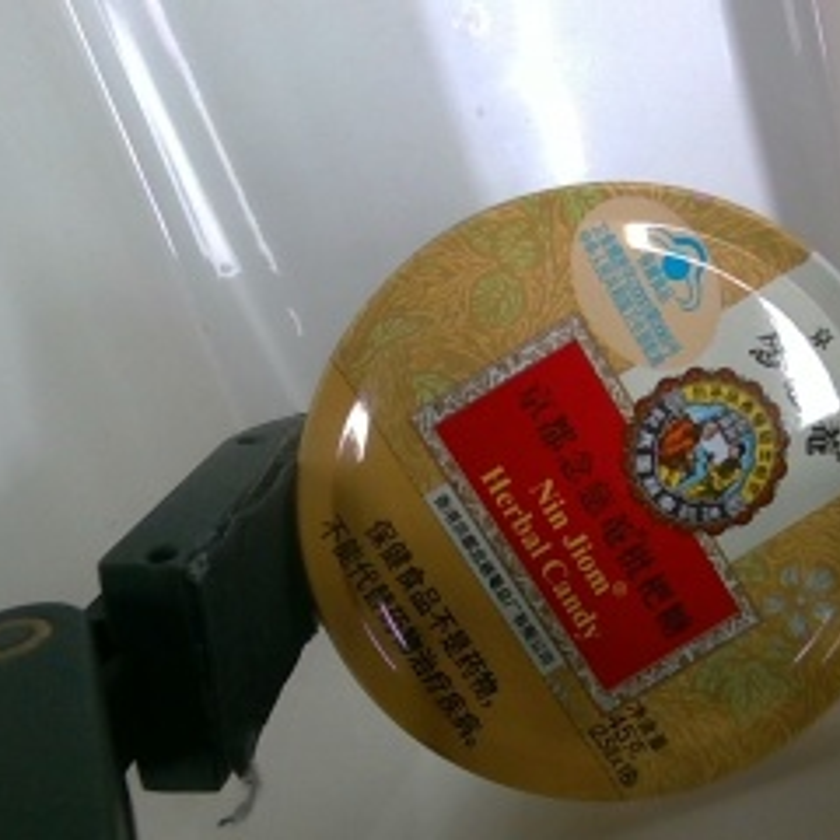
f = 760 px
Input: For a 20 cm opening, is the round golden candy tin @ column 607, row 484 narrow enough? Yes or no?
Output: yes
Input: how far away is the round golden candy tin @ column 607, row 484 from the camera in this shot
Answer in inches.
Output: 3.2 in
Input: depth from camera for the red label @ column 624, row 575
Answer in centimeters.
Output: 8.3 cm
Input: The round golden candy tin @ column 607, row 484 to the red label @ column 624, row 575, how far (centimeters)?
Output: 1.1 cm
